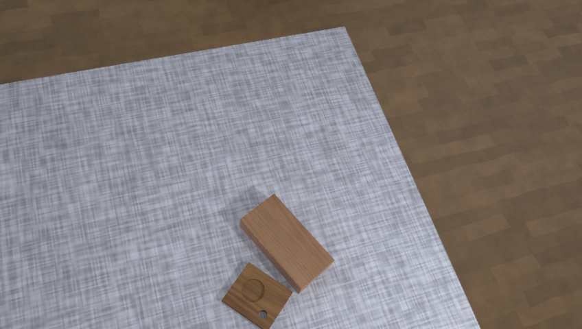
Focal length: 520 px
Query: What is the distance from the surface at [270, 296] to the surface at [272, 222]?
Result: 9.7 cm
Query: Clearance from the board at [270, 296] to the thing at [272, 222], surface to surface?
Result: 0.5 cm
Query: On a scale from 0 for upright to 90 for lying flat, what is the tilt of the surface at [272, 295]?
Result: 90 degrees
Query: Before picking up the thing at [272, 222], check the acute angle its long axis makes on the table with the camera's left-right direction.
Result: 48 degrees
